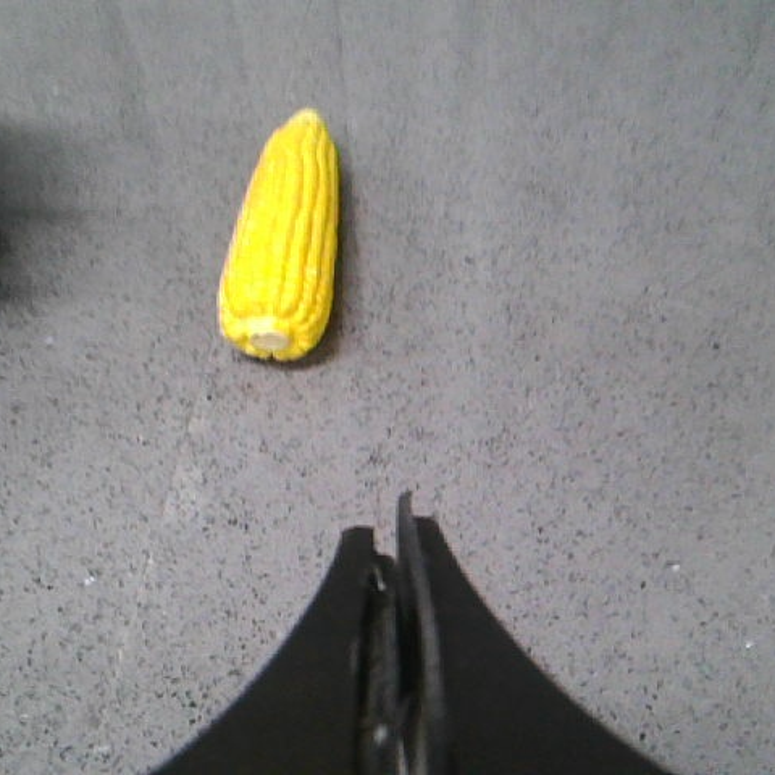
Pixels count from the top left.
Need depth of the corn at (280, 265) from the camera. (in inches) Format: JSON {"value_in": 13.8}
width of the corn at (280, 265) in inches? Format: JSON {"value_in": 1.9}
